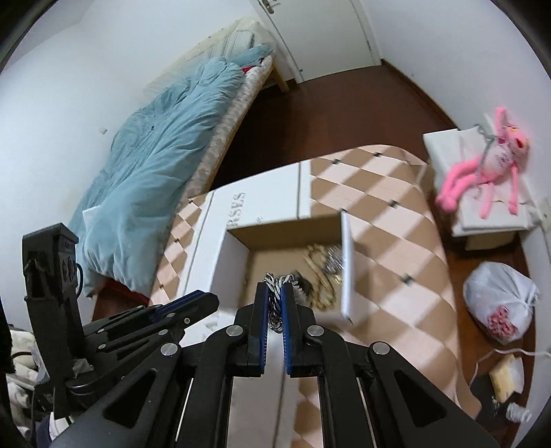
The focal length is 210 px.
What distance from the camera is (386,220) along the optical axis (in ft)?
0.922

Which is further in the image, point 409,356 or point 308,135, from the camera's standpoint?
point 308,135

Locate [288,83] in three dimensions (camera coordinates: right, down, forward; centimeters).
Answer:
(15.4, -161.0, 184.7)

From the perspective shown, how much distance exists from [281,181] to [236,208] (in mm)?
110

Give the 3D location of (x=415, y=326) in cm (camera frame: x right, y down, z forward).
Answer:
(16.8, 10.8, 19.2)

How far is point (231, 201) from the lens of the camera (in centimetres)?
46.5

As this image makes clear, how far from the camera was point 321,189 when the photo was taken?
366mm

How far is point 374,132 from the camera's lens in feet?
3.326

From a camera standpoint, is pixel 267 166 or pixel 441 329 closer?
pixel 441 329

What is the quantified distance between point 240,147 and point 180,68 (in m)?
1.315

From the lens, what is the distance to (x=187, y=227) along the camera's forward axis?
49.3 centimetres

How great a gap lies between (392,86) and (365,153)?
4.963 feet

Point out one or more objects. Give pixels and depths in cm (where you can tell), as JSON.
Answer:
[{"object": "white plastic bag", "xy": [499, 303]}, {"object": "silver chain", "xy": [276, 307]}, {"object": "box", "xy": [348, 272], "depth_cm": 20.2}]

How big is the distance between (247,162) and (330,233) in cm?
120.2

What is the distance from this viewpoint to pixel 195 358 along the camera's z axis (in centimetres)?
6.5

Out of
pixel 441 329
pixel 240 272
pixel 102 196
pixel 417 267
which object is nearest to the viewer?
pixel 441 329

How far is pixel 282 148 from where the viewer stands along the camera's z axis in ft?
4.193

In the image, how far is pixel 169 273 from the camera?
43.9cm
